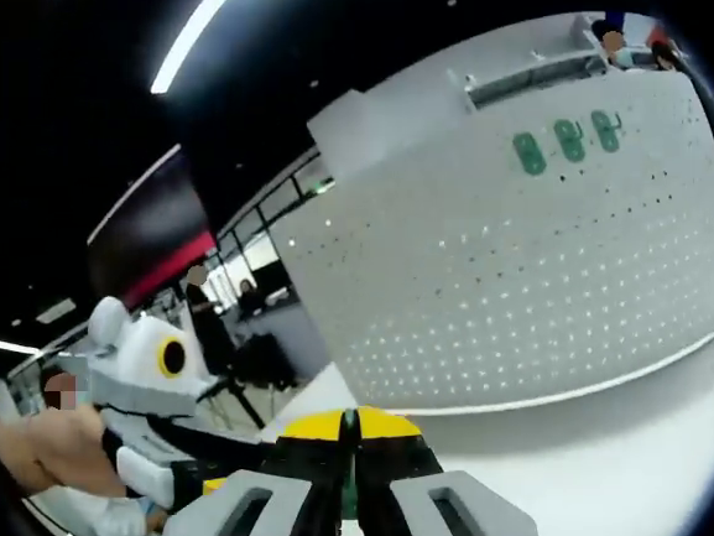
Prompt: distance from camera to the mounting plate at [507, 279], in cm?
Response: 25.5 cm, roughly.

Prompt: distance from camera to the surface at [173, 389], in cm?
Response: 12.4 cm, roughly.

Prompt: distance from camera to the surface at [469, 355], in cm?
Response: 30.6 cm, roughly.

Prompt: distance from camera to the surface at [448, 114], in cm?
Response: 222.8 cm, roughly.

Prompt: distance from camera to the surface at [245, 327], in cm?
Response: 284.7 cm, roughly.

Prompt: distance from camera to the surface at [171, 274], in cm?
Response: 59.1 cm, roughly.

